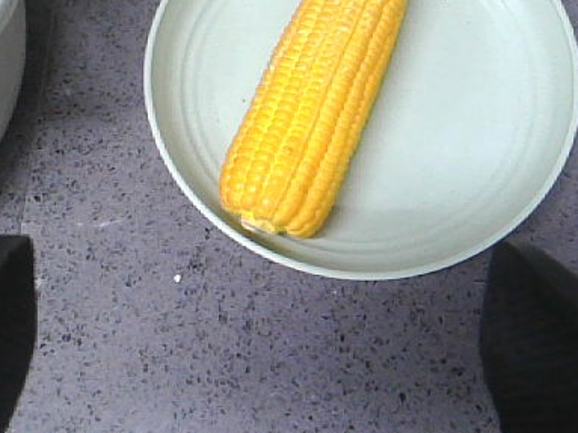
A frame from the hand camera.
Is the taller cob at pixel (292,148) sitting left or right of the fingertips?
Pretty sure it's right.
Is the white plate sitting left or right of the fingertips?
Pretty sure it's right.
What's the camera depth reading for the taller cob at pixel (292,148)?
Estimated at 30.3 cm.
